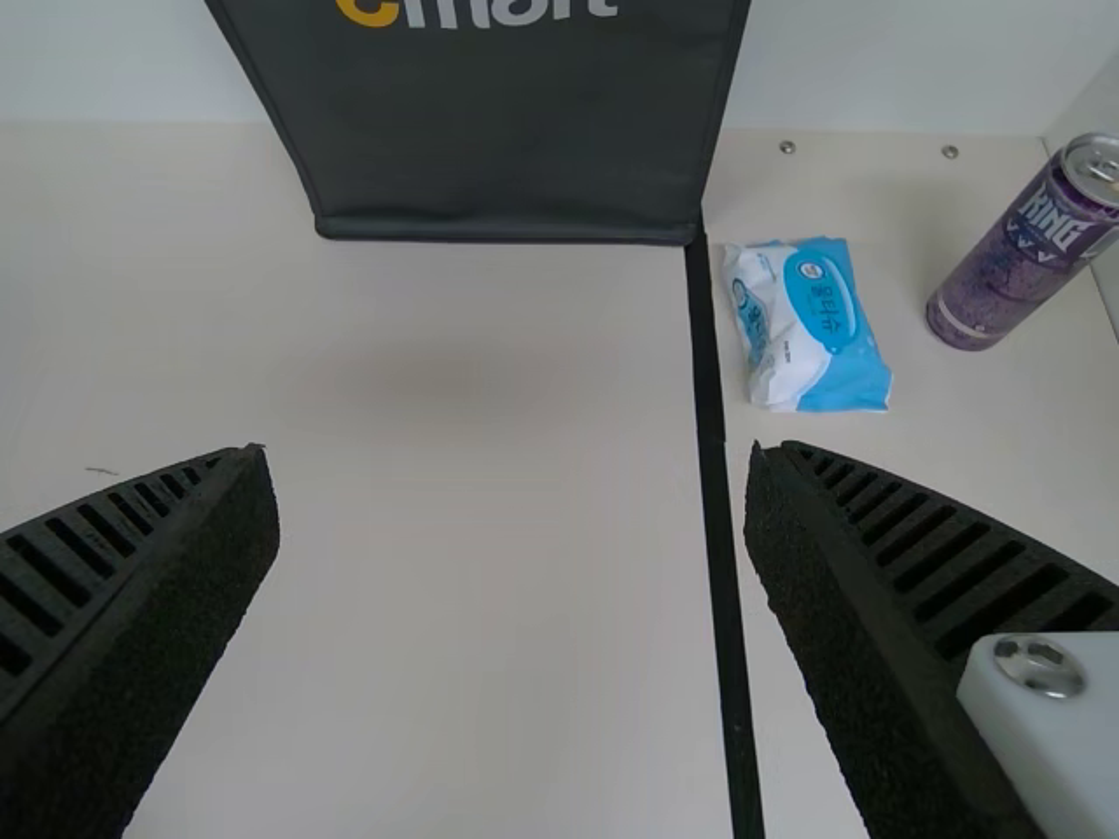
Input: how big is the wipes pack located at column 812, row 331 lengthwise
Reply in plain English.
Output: I'd guess 123 mm.
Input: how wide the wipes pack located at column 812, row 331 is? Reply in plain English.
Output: Just about 84 mm.
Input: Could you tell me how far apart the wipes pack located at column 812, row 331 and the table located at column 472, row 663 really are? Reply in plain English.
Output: Just about 297 mm.
